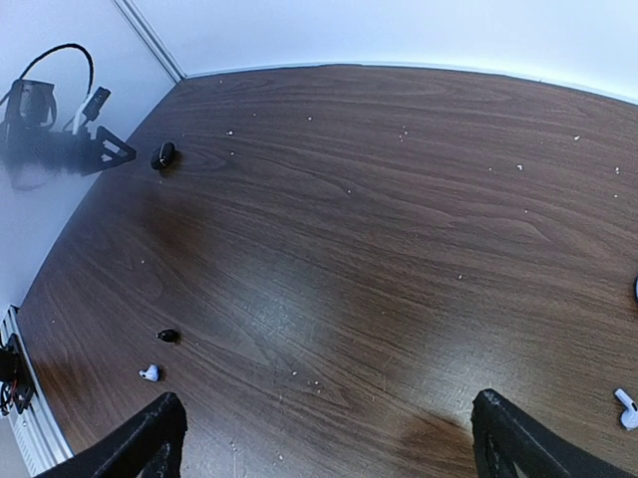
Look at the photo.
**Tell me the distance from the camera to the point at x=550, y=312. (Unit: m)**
About 0.223 metres

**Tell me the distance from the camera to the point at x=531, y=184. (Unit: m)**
About 0.283 metres

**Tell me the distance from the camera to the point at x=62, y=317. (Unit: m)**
About 0.439 metres

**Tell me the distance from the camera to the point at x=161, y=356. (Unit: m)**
About 0.330 metres

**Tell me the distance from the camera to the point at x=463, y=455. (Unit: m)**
About 0.195 metres

